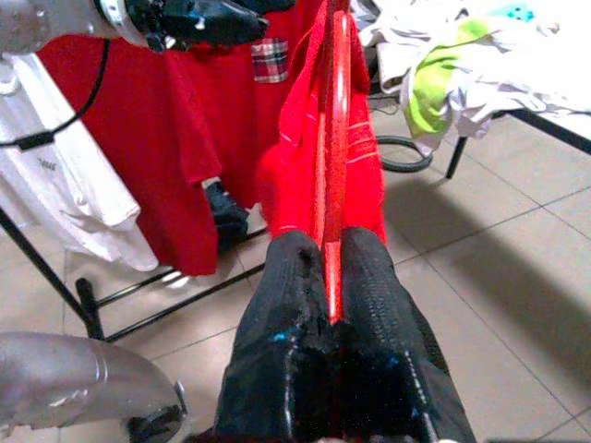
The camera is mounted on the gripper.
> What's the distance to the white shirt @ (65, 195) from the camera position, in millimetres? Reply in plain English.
From where the picture was taken, the white shirt @ (65, 195) is about 746mm away.
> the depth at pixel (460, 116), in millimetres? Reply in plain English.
In this image, the depth of pixel (460, 116) is roughly 543mm.
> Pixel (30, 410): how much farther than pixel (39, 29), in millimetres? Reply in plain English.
The difference in camera distance, pixel (30, 410) minus pixel (39, 29), is 100mm.
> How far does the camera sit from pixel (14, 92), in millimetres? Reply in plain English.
The estimated depth of pixel (14, 92) from the camera is 594mm.
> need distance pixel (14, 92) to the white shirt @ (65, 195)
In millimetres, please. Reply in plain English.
Measured point to point, pixel (14, 92) and the white shirt @ (65, 195) are 220mm apart.
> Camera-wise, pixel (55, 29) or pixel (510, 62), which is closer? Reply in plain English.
Depth-wise, of pixel (55, 29) and pixel (510, 62), the nearer is pixel (55, 29).
